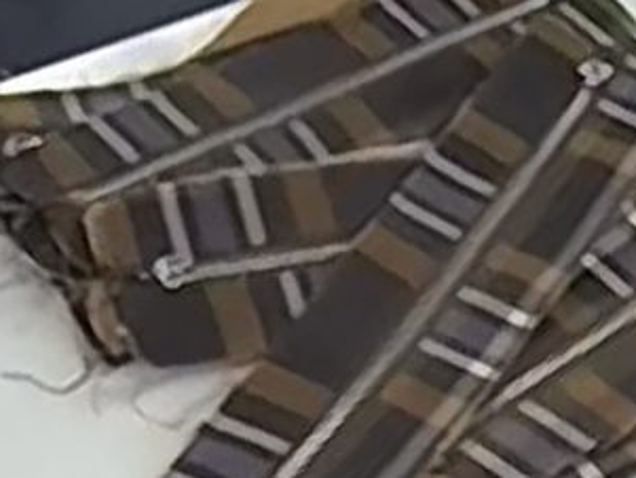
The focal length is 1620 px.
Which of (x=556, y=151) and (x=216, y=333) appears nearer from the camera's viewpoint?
(x=216, y=333)

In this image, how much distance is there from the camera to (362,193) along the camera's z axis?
56.2 centimetres

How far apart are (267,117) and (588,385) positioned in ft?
0.52

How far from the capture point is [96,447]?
1.661 feet

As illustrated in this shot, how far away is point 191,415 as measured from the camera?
0.51 metres

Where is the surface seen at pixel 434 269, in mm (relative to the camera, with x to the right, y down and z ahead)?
(39, 10, 547)

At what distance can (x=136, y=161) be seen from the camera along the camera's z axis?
575 millimetres

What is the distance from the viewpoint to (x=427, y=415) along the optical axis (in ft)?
1.66

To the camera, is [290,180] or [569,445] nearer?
[569,445]

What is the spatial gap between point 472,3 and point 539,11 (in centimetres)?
2.7

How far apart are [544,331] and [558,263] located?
1.18 inches

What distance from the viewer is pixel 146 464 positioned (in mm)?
501

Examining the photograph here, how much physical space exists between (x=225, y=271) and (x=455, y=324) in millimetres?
78

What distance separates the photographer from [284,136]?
0.59m

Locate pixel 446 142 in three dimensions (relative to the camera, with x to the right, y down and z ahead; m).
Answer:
(0.046, -0.035, 0.587)

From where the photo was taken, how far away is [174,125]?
59.6 centimetres

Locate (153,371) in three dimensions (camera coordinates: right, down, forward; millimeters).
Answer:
(-53, 42, 522)

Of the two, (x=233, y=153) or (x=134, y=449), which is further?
(x=233, y=153)

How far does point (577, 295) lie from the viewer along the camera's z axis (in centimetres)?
54.5

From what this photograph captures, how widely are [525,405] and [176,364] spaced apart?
0.364ft

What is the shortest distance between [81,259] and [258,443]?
0.09 meters
